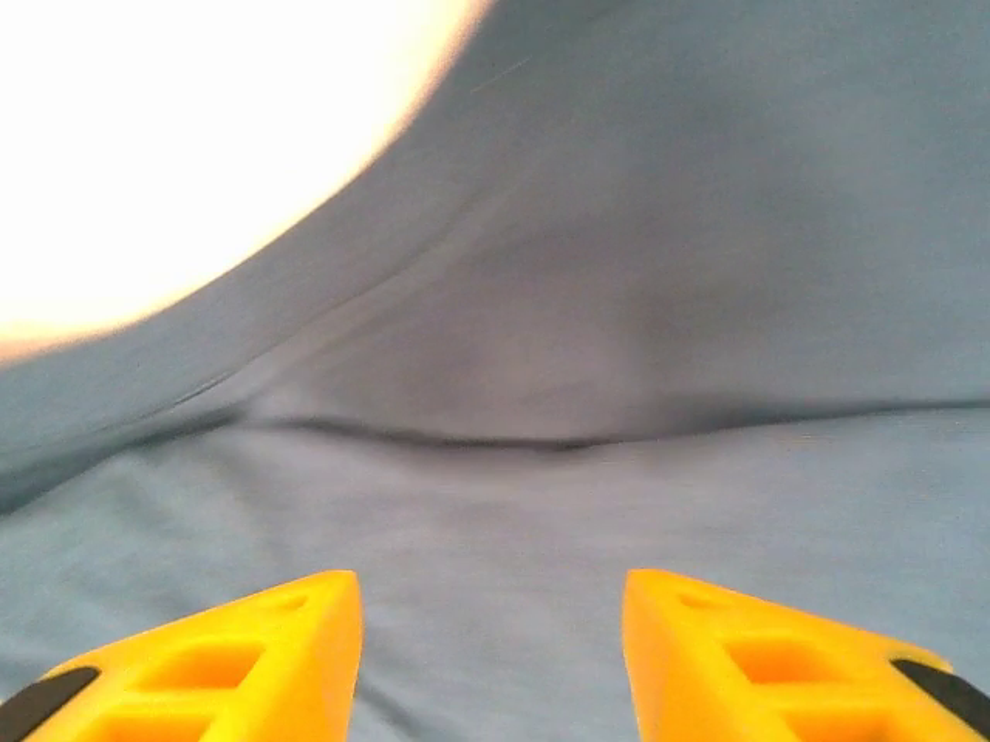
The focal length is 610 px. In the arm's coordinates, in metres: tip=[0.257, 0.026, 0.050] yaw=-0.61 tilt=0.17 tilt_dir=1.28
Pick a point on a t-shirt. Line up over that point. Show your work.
T-shirt: pixel (644, 309)
Spot straight below the gripper: (499, 483)
Gap right in the picture ~ 0.028 m
Gap up in the picture ~ 0.038 m
Picture right, in the arm's axes = (cos(yaw), sin(yaw)) = (cos(-0.61), sin(-0.61)) = (0.820, -0.573)
Picture up, in the arm's axes = (-sin(yaw), cos(yaw)) = (0.573, 0.820)
Move = gap right * picture right + gap up * picture up = 0.028 * (0.820, -0.573) + 0.038 * (0.573, 0.820) = (0.045, 0.015) m
New position = tip + move = (0.257, 0.026) + (0.045, 0.015) = (0.302, 0.041) m
Length of the move = sqrt(0.045**2 + 0.015**2) = 0.047 m
Lined up before moving (within 0.02 m)? 0.047 >= 0.02, so no
